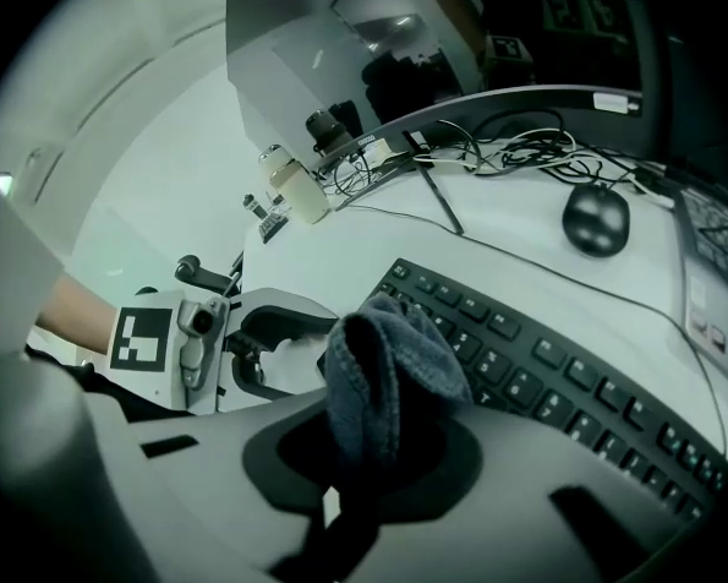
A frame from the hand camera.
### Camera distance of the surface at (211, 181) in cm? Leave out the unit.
146.7

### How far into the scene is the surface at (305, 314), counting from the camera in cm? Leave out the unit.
16.3

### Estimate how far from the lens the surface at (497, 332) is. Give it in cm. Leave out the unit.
8.8

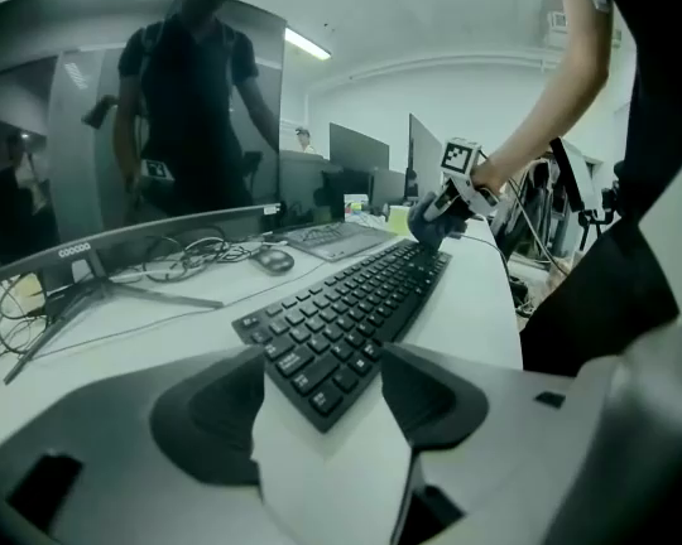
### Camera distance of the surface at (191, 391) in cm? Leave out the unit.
4.3

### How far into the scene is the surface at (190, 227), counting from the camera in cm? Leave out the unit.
21.1

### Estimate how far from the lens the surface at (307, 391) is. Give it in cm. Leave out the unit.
12.4

